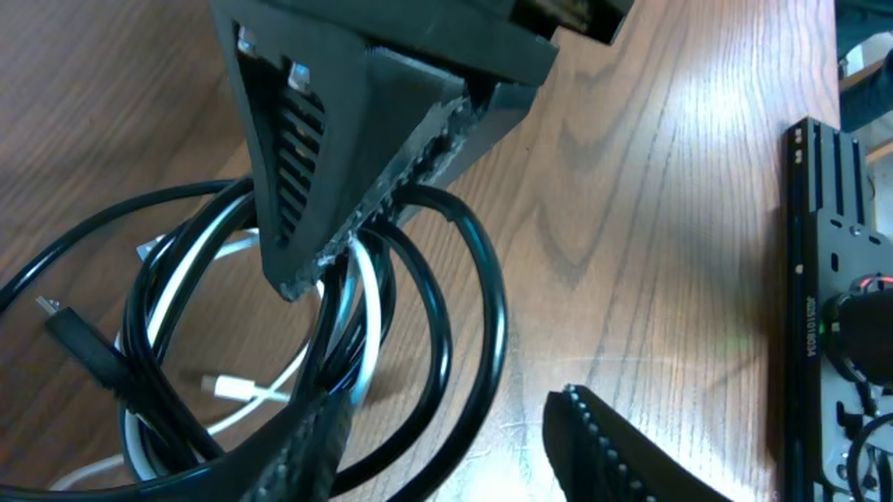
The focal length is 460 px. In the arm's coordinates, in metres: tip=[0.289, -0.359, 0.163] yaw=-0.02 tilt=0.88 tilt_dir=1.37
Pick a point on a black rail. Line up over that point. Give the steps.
Black rail: at (800, 307)
Spot straight below the gripper: (379, 430)
Offset right in the image ≈ 0.296 m
Offset up in the image ≈ 0.087 m
Image right, in the arm's axes = (cos(yaw), sin(yaw)) = (cos(-0.02), sin(-0.02)) = (1.000, -0.020)
Image up, in the arm's axes = (-sin(yaw), cos(yaw)) = (0.020, 1.000)
Move = offset right × image right + offset up × image up = 0.296 × (1.000, -0.020) + 0.087 × (0.020, 1.000) = (0.298, 0.081) m
Goal = tip + move = (0.289, -0.359) + (0.298, 0.081) = (0.587, -0.278) m
Length of the move = √(0.298² + 0.081²) = 0.309 m
Already lined up (within 0.02 m)? 0.309 ≥ 0.02, so no
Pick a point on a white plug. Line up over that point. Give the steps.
White plug: at (229, 386)
Spot straight below the gripper: (379, 430)
Offset right in the image ≈ -0.079 m
Offset up in the image ≈ 0.019 m
Image right, in the arm's axes = (cos(yaw), sin(yaw)) = (cos(-0.02), sin(-0.02)) = (1.000, -0.020)
Image up, in the arm's axes = (-sin(yaw), cos(yaw)) = (0.020, 1.000)
Move = offset right × image right + offset up × image up = -0.079 × (1.000, -0.020) + 0.019 × (0.020, 1.000) = (-0.079, 0.021) m
Goal = tip + move = (0.289, -0.359) + (-0.079, 0.021) = (0.210, -0.338) m
Length of the move = √((-0.079)² + 0.021²) = 0.082 m
Already lined up (within 0.02 m)? 0.082 ≥ 0.02, so no
